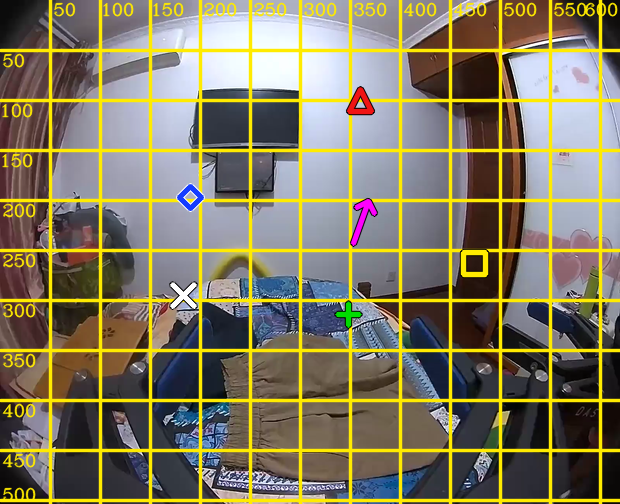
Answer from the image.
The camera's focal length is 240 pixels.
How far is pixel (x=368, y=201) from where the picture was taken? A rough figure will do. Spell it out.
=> One hundred eighty-two centimetres.
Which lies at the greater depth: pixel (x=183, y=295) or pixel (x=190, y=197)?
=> Pixel (x=190, y=197).
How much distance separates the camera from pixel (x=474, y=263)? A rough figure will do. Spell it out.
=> One hundred ninety-four centimetres.
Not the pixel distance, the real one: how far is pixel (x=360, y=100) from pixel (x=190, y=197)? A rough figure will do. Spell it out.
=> One hundred forty-nine centimetres.
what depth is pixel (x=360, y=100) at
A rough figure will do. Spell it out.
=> One hundred sixty-two centimetres.
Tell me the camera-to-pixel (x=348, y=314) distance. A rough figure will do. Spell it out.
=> Eighty-one centimetres.
